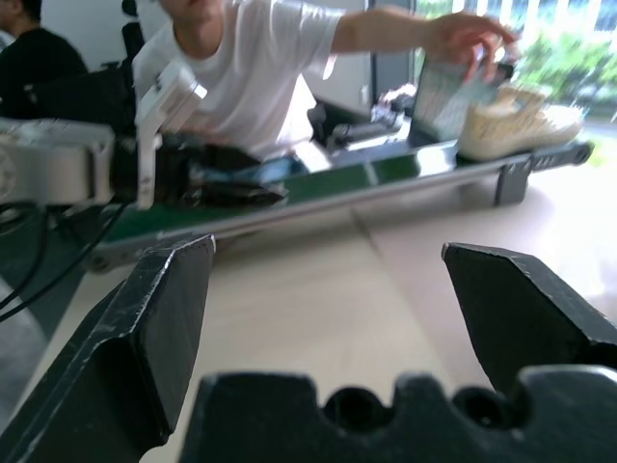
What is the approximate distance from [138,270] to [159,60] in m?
0.86

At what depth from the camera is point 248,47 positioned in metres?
0.80

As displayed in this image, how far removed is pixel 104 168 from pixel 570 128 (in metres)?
0.53

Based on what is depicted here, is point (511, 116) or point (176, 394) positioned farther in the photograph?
point (511, 116)

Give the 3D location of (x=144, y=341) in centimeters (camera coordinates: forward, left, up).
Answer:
(6.1, 2.6, -1.8)

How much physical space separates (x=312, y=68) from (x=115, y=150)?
61.9cm

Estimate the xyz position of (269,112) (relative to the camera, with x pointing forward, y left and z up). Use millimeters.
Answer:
(874, 78, 273)

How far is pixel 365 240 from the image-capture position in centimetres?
47.3

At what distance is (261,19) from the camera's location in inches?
30.53

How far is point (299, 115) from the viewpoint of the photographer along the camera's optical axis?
2.997 feet

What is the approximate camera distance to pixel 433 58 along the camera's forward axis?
1.843ft

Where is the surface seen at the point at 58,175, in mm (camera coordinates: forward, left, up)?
(273, 177, 41)

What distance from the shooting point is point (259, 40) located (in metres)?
0.79

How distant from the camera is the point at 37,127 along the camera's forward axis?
281 mm

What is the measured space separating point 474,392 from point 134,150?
304 millimetres

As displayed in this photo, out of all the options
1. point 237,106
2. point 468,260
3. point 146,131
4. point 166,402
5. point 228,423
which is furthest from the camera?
point 237,106

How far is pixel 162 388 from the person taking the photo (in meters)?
0.07

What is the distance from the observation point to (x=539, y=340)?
0.07 m

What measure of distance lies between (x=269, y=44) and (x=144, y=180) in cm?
60.1

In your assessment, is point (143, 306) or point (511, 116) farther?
point (511, 116)

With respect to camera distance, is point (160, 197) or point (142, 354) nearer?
point (142, 354)

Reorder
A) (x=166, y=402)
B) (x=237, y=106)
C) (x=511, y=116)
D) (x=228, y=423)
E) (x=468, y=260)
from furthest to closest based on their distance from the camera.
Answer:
(x=237, y=106) → (x=511, y=116) → (x=468, y=260) → (x=166, y=402) → (x=228, y=423)

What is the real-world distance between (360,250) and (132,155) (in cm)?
27.1
